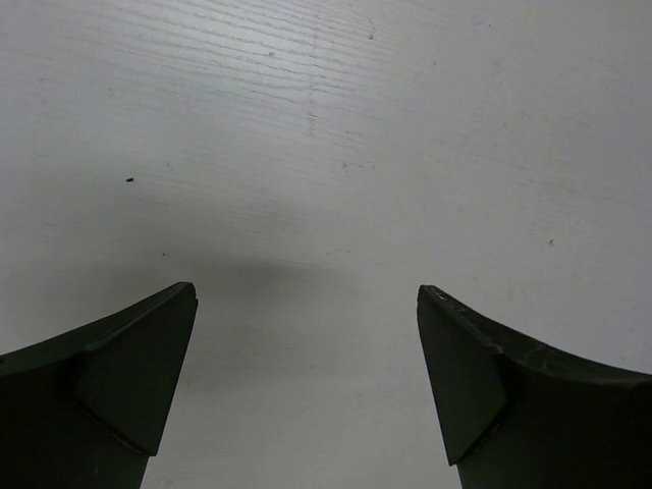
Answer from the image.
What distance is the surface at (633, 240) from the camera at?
Roughly 328 millimetres from the viewpoint.
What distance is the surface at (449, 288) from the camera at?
Roughly 288 millimetres from the viewpoint.
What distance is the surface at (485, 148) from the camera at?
Roughly 264 millimetres from the viewpoint.
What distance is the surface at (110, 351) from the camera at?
Roughly 93 millimetres from the viewpoint.
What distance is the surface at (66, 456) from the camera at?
Roughly 78 millimetres from the viewpoint.
